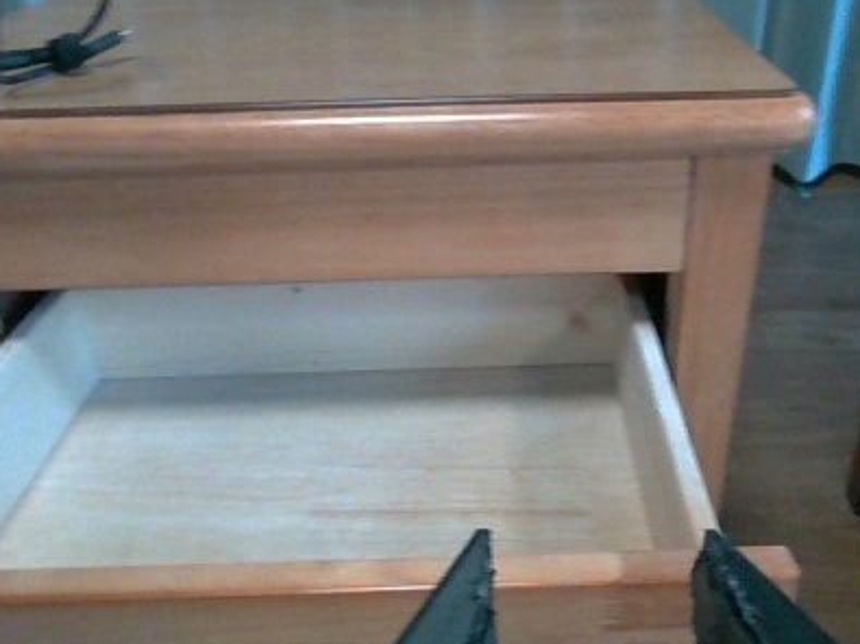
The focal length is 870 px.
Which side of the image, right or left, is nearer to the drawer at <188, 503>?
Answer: left
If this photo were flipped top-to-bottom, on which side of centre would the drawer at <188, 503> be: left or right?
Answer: left
